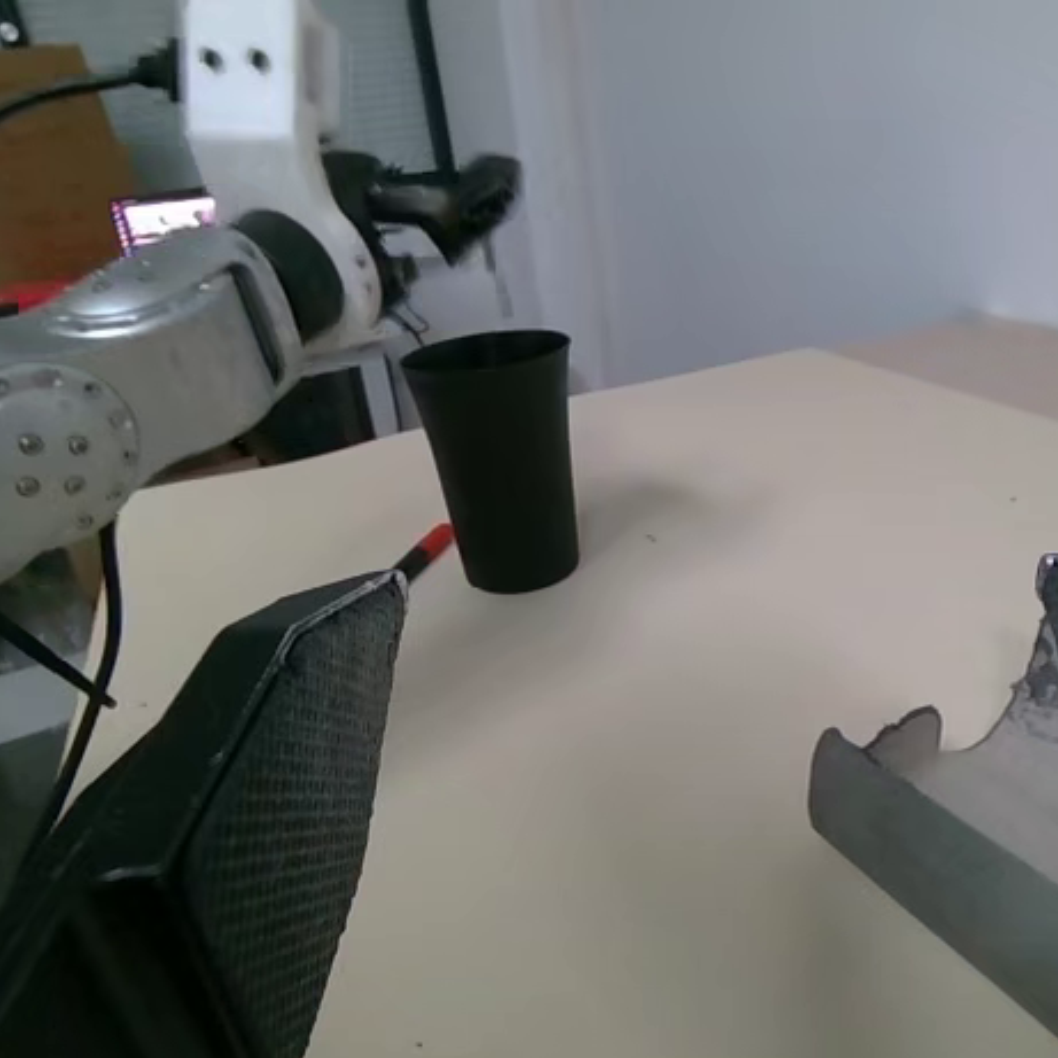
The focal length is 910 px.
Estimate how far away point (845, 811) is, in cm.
26.7
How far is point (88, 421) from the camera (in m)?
0.244
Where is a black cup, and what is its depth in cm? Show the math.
Pixel: (533, 529)
Endpoints: (436, 464), (569, 460)
Apparent span = √((569 − 436)² + (464 − 460)²) = 133 px
Physical span ≈ 6.3 cm
Distance from the camera = focal length × physical span / apparent span = 910 × 6.3 / 133 = 43.1 cm
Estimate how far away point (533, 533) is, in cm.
44.5
